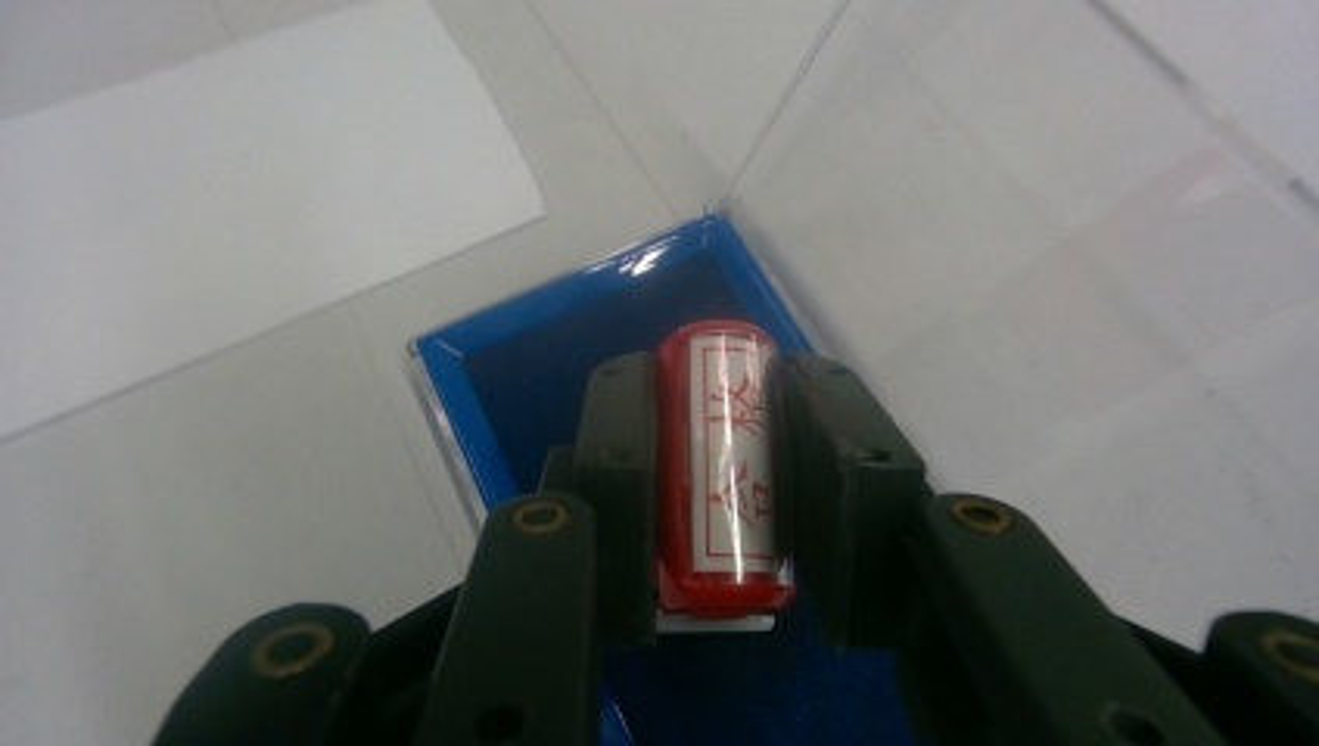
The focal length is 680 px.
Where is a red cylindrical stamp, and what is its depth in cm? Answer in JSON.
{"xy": [726, 576], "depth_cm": 8.7}
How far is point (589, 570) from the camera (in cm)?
6.3
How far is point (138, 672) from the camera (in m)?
0.143
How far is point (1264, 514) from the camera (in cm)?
16.5
